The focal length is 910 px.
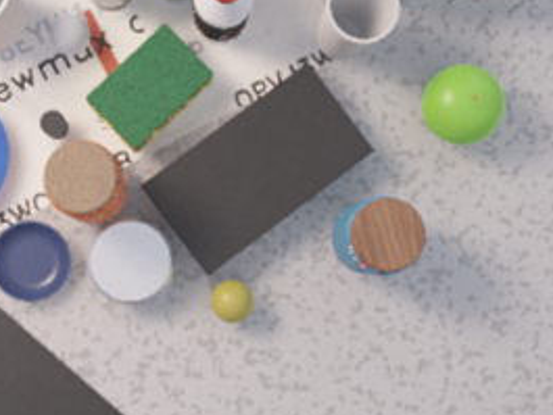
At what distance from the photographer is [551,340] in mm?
955

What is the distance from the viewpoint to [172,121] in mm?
922

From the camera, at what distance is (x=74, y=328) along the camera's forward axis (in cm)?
89.7

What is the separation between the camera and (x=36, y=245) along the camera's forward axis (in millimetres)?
894

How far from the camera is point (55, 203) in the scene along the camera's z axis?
2.518 ft

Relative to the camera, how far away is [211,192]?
885mm

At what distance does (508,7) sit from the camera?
37.18 inches

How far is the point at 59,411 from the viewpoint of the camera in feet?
5.14
